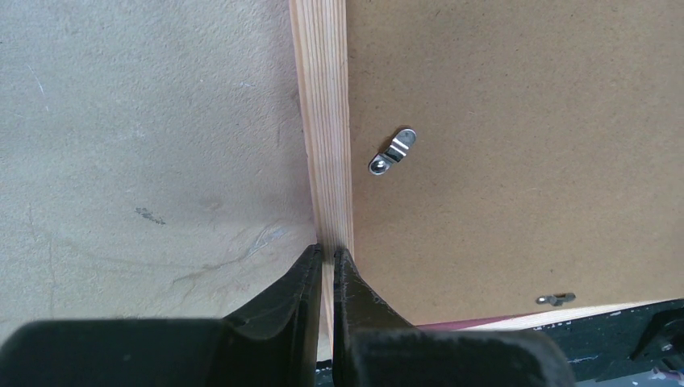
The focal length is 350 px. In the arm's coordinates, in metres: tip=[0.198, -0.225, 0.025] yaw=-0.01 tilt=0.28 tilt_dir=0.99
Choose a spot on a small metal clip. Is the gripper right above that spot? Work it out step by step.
Small metal clip: at (393, 155)
Spot straight below the gripper: (325, 233)
Error right in the picture ≈ 0.027 m
Error up in the picture ≈ 0.041 m
Picture right, in the arm's axes = (cos(yaw), sin(yaw)) = (cos(-0.01), sin(-0.01)) = (1.000, -0.010)
Picture up, in the arm's axes = (-sin(yaw), cos(yaw)) = (0.010, 1.000)
Move = error right * picture right + error up * picture up = 0.027 * (1.000, -0.010) + 0.041 * (0.010, 1.000) = (0.027, 0.041) m
New position = tip + move = (0.198, -0.225) + (0.027, 0.041) = (0.225, -0.184) m
Length of the move = sqrt(0.027^2 + 0.041^2) = 0.049 m
Lined up (within 0.02 m)? 0.049 >= 0.02, so no
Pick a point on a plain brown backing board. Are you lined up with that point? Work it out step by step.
Plain brown backing board: at (523, 210)
Spot straight below the gripper: (325, 233)
Error right in the picture ≈ 0.094 m
Error up in the picture ≈ 0.008 m
Picture right, in the arm's axes = (cos(yaw), sin(yaw)) = (cos(-0.01), sin(-0.01)) = (1.000, -0.010)
Picture up, in the arm's axes = (-sin(yaw), cos(yaw)) = (0.010, 1.000)
Move = error right * picture right + error up * picture up = 0.094 * (1.000, -0.010) + 0.008 * (0.010, 1.000) = (0.094, 0.007) m
New position = tip + move = (0.198, -0.225) + (0.094, 0.007) = (0.292, -0.218) m
Length of the move = sqrt(0.094^2 + 0.007^2) = 0.094 m
Lined up (within 0.02 m)? 0.094 >= 0.02, so no
